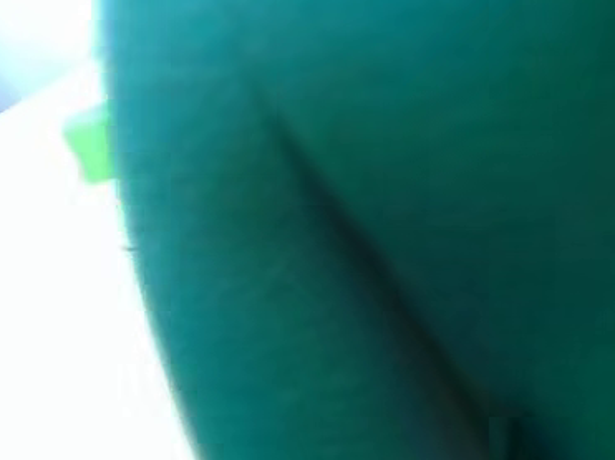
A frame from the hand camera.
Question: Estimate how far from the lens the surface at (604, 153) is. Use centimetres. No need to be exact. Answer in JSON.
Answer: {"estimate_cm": 6}

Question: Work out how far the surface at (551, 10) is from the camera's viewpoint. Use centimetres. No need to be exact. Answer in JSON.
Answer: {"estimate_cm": 5}

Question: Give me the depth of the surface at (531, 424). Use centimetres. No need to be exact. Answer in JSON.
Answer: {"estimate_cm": 6}

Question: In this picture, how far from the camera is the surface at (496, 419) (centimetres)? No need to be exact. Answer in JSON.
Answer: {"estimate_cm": 6}

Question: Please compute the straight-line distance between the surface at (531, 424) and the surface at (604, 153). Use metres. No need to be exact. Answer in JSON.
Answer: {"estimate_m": 0.03}

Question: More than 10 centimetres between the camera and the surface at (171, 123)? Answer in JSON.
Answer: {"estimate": false}

